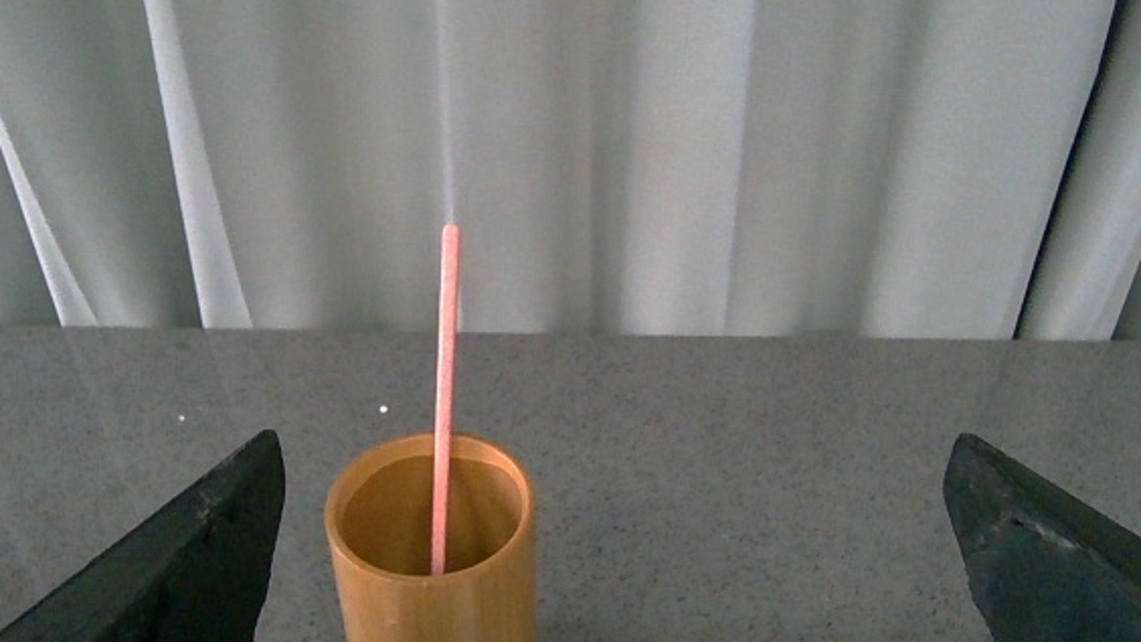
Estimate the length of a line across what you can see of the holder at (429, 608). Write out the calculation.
True span: about 7.5 cm
Opposite edges: (339, 593), (536, 590)
Apparent span = sqrt((536 - 339)^2 + (593 - 590)^2) = 197 px
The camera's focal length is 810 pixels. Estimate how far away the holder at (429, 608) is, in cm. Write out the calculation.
Depth = focal length * true span / apparent span = 810 * 7.5 / 197 = 30.8 cm
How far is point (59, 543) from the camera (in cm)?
46.4
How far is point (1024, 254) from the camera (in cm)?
59.9
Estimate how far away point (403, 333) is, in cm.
64.5
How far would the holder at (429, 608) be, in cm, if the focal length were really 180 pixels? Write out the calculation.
Depth = focal length * true span / apparent span = 180 * 7.5 / 197 = 6.9 cm
